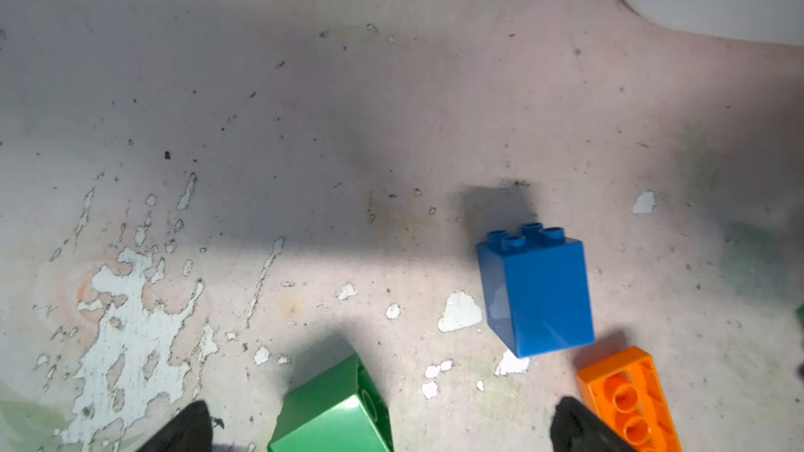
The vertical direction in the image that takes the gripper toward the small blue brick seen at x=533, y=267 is up.
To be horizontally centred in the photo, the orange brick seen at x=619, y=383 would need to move left.
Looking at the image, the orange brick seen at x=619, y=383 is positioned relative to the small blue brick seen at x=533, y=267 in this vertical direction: down.
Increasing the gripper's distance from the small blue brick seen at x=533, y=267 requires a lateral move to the left.
